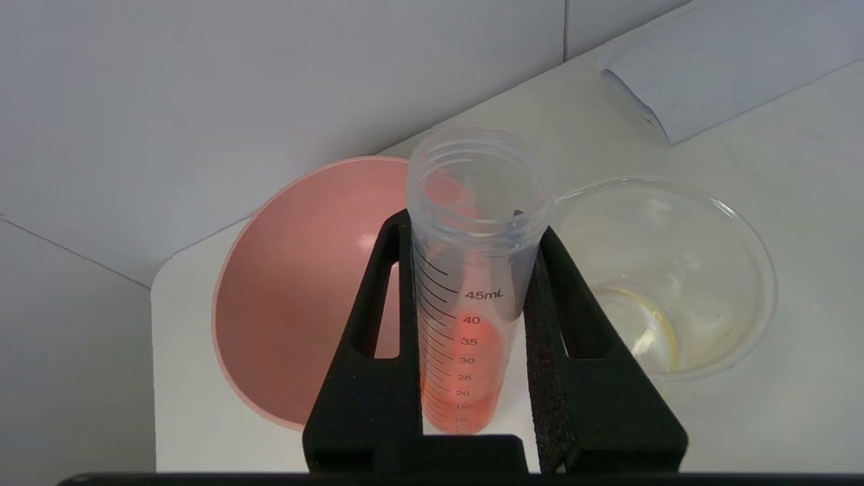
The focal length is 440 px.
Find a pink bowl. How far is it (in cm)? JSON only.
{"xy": [298, 257], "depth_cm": 28.1}
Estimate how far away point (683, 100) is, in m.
0.308
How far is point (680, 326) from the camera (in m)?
0.246
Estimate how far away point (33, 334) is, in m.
0.344
